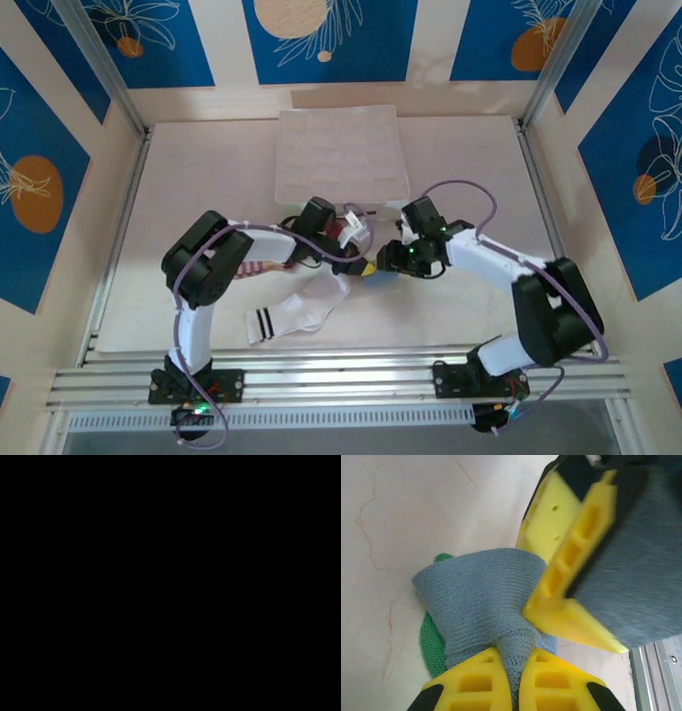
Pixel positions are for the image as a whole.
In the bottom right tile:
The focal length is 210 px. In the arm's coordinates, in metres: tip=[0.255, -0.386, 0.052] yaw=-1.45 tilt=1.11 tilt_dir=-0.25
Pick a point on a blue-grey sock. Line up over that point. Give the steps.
Blue-grey sock: at (477, 594)
Going straight down, the gripper lands at: (514, 660)
Error right in the picture ~ -0.022 m
Error up in the picture ~ 0.027 m
Picture right, in the arm's axes = (cos(yaw), sin(yaw)) = (cos(-1.45), sin(-1.45)) = (0.121, -0.993)
Picture up, in the arm's axes = (-sin(yaw), cos(yaw)) = (0.993, 0.121)
Move = error right * picture right + error up * picture up = -0.022 * (0.121, -0.993) + 0.027 * (0.993, 0.121) = (0.024, 0.025) m
New position = tip + move = (0.255, -0.386) + (0.024, 0.025) = (0.279, -0.361) m
Distance to move = sqrt(0.024**2 + 0.025**2) = 0.035 m
Lined up to begin with (within 0.02 m)? 0.035 >= 0.02, so no
